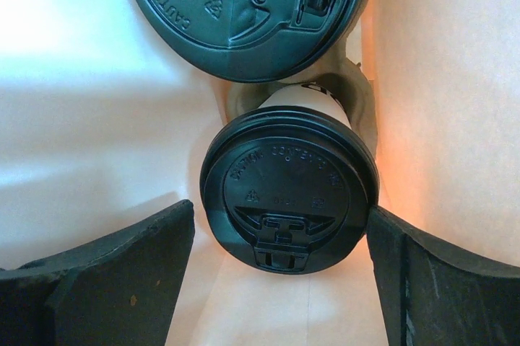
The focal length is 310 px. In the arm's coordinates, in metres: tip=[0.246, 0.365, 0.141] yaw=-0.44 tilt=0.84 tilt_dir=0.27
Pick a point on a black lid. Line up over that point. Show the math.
Black lid: at (289, 172)
Going straight down, the gripper lands at: (266, 201)
Offset right in the image ~ 0.009 m
Offset up in the image ~ 0.015 m
Image right, in the arm's axes = (cos(yaw), sin(yaw)) = (cos(-0.44), sin(-0.44)) = (0.905, -0.426)
Image up, in the arm's axes = (-sin(yaw), cos(yaw)) = (0.426, 0.905)
Move = offset right * image right + offset up * image up = 0.009 * (0.905, -0.426) + 0.015 * (0.426, 0.905) = (0.015, 0.010) m
Goal = tip + move = (0.246, 0.365) + (0.015, 0.010) = (0.261, 0.375) m
Length of the move = sqrt(0.015**2 + 0.010**2) = 0.018 m
Lined up before moving (within 0.02 m)? 0.018 < 0.02, so yes
